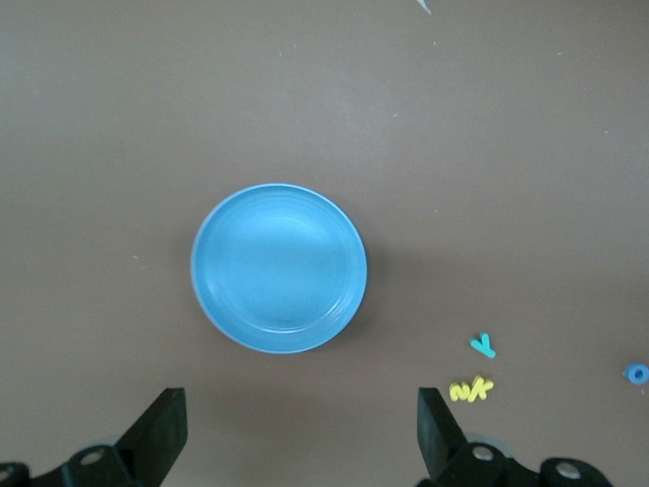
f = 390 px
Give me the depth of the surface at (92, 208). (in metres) Its depth is about 0.462 m.
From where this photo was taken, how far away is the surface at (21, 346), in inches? The depth is 19.5 in.
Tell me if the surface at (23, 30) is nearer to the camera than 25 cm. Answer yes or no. no
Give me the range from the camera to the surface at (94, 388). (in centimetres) 50.4 cm from the camera.
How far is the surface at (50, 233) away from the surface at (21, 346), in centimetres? My estimate is 15.5 cm.
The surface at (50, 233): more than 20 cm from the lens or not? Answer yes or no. yes
